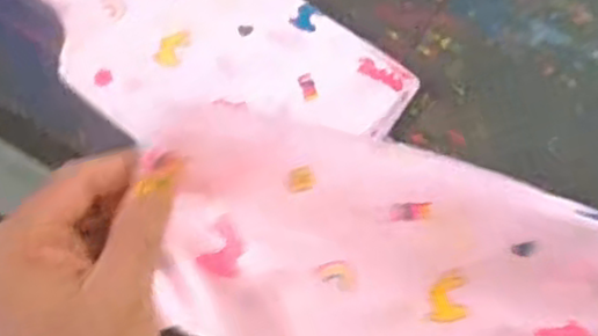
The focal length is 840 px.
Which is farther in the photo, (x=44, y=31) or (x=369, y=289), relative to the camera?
(x=44, y=31)

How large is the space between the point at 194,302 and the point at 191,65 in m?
0.240

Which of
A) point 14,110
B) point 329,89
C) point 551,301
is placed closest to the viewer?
point 551,301

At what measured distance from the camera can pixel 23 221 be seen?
1.229 feet

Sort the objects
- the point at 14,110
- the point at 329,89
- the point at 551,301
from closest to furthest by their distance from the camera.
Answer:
the point at 551,301 → the point at 329,89 → the point at 14,110

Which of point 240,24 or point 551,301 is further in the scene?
point 240,24

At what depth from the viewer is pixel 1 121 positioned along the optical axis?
655 millimetres

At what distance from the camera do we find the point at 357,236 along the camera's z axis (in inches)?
17.01

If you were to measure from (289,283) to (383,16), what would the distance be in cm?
29.1

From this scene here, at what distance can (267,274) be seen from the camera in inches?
16.89

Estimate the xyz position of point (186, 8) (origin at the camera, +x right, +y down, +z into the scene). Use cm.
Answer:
(-8.3, -11.8, 62.4)

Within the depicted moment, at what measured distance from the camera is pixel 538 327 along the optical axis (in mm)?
435

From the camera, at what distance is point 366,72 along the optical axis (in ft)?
1.981

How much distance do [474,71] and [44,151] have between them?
336 millimetres

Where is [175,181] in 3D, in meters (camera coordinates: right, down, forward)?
(-0.059, 0.006, 0.409)

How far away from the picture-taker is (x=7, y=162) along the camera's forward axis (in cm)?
63.0

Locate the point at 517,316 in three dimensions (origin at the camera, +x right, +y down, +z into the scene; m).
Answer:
(0.115, 0.078, 0.436)

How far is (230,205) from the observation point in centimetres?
42.0

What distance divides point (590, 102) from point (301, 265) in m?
0.309

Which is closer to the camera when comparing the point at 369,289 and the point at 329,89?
the point at 369,289

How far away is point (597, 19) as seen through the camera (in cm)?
65.1

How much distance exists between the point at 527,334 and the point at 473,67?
26.1 cm

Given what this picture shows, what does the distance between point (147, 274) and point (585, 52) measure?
1.335 ft
